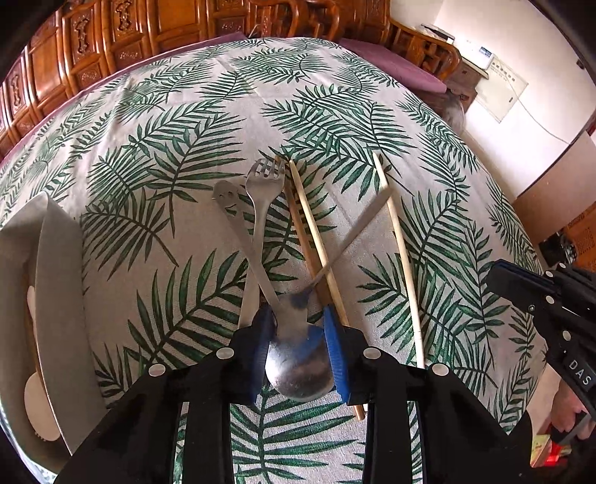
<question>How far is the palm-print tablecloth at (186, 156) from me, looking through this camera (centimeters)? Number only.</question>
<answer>17.7</answer>
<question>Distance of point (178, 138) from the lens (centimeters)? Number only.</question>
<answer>18.4</answer>
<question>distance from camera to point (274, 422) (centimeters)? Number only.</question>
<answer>10.8</answer>
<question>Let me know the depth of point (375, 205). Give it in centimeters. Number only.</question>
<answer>17.8</answer>
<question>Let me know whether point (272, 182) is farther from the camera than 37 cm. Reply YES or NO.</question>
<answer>NO</answer>
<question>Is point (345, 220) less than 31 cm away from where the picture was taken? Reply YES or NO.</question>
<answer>YES</answer>
